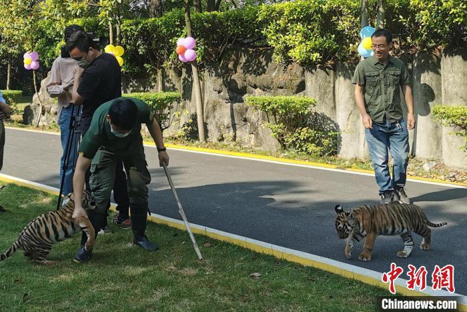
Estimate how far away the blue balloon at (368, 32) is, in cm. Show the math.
Edge pixels: (360, 31), (375, 31)
Actual span ≈ 25.9 cm
Apparent span = 375 - 360 = 15 px
Focal length ≈ 560 px
Distance = focal length · actual span / apparent span = 560 · 25.9 / 15 = 966.9 cm
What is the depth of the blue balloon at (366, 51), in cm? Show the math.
Edge pixels: (358, 47), (373, 54)
Actual span ≈ 29.9 cm
Apparent span = √((373 - 358)² + (54 - 47)²) = 17 px
Distance = focal length · actual span / apparent span = 560 · 29.9 / 17 = 984.9 cm
